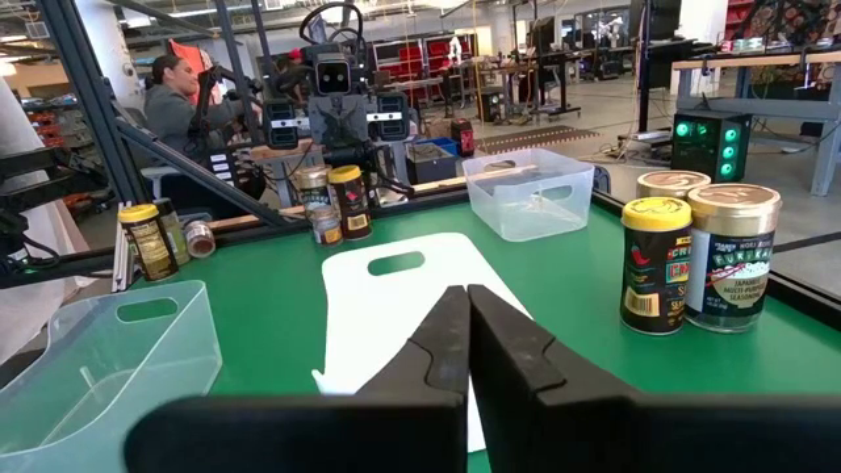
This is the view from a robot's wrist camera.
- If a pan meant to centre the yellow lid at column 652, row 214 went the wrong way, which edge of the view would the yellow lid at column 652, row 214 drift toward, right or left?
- Right.
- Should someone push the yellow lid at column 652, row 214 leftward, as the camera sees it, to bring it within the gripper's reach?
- Yes.
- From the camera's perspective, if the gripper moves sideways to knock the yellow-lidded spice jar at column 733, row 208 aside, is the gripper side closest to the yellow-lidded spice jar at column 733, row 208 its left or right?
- Right.
